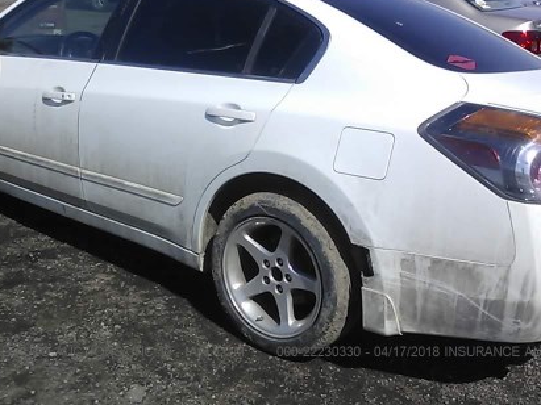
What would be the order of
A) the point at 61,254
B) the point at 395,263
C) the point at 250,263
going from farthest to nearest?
1. the point at 61,254
2. the point at 250,263
3. the point at 395,263

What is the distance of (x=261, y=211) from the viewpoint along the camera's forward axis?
290 centimetres

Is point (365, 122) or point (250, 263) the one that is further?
point (250, 263)

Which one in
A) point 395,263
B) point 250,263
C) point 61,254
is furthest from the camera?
point 61,254

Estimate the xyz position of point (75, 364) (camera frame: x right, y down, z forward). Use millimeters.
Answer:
(-794, 662, 2958)

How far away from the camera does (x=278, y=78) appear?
2939 millimetres

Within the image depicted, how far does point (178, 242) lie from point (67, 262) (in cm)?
94

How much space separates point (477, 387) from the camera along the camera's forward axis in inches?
114

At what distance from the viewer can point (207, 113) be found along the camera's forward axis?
119 inches

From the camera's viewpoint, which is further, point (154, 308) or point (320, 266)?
point (154, 308)

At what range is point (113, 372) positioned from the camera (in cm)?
291

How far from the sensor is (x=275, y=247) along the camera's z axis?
303 cm

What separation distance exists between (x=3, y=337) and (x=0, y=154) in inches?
50.2

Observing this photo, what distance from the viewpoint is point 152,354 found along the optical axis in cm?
305

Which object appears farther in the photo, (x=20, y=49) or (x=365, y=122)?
(x=20, y=49)

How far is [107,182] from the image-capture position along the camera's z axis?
345 centimetres

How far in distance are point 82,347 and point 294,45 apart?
5.10 ft

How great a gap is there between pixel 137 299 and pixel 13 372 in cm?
77

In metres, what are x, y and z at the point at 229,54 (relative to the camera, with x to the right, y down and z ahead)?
(-0.18, -0.64, 3.12)

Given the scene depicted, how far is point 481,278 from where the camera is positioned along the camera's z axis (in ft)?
8.08

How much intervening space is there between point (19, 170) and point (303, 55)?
1.86m

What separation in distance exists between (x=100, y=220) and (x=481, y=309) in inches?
76.0

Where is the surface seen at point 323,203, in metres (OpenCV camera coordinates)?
(0.20, 0.00, 2.75)
